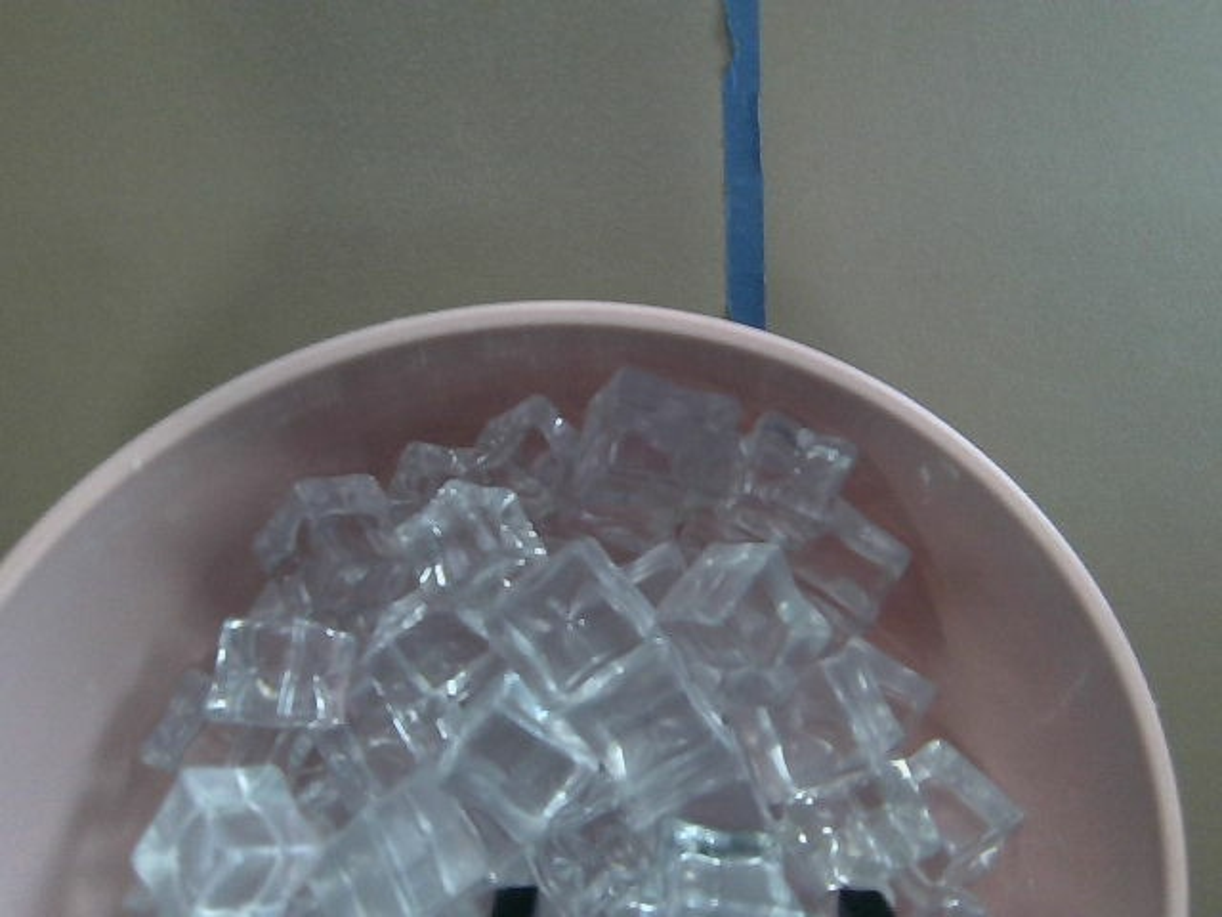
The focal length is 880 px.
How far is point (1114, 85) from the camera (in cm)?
23.9
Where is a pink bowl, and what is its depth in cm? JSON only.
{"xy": [121, 583], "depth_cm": 14.4}
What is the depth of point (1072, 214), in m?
0.24
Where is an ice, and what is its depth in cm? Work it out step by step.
Position in the image: (226, 845)
Edges: (140, 841), (317, 841)
Size in the image = 317 - 140 = 177 px
Physical size ~ 3.2 cm
Distance from the camera = focal length * physical size / size in the image = 880 * 3.2 / 177 = 15.9 cm
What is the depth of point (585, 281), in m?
0.23
